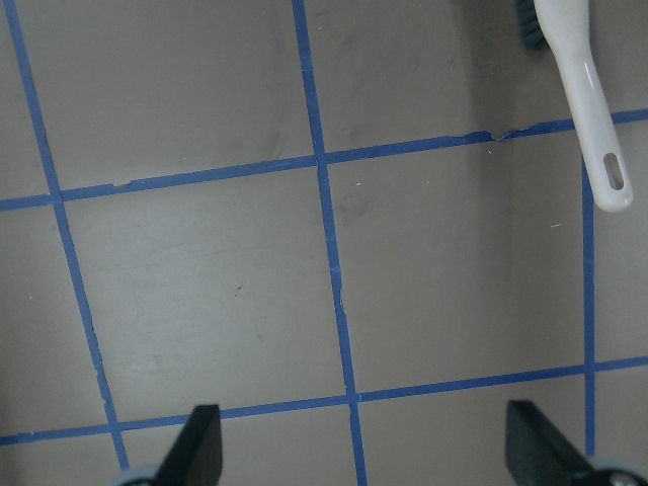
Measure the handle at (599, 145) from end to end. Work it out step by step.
Actual span ≈ 12.1 cm
Endpoints: (575, 53), (617, 211)
Apparent span = √((617 − 575)² + (211 − 53)²) = 163 px
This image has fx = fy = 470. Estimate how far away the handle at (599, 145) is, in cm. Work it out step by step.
Distance = focal length × actual span / apparent span = 470 × 12.1 / 163 = 34.9 cm
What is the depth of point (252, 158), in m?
0.423
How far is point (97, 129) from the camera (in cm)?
41.8
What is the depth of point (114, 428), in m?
0.483
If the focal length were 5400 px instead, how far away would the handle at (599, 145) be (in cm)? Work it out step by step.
Distance = focal length × actual span / apparent span = 5400 × 12.1 / 163 = 400.9 cm
